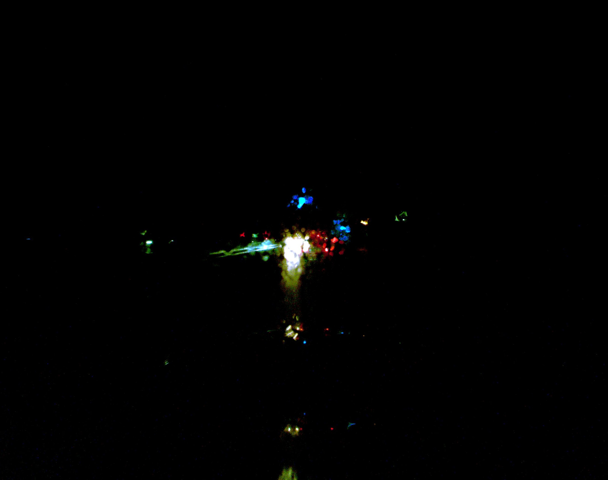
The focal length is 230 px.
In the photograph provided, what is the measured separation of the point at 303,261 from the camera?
12.6 metres

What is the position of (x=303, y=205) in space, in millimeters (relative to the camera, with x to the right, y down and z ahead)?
(-439, -3278, 22941)

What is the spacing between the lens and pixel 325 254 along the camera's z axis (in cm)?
1256

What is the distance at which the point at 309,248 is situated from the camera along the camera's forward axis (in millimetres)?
12585

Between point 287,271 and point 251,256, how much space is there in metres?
37.2

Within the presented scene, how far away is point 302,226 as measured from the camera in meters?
12.7

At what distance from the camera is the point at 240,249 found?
4603 cm

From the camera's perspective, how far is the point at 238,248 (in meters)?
46.0

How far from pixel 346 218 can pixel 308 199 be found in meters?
4.29

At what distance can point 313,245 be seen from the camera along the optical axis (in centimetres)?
1262

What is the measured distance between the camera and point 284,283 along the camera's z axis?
7.99 m

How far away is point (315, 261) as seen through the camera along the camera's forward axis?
12.5 meters

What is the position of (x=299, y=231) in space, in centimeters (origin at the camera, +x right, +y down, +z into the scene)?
(-49, -37, 1258)

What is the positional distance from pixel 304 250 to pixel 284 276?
3.53m

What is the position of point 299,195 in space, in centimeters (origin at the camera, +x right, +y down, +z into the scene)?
(-91, -428, 2286)

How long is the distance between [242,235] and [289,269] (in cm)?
3727
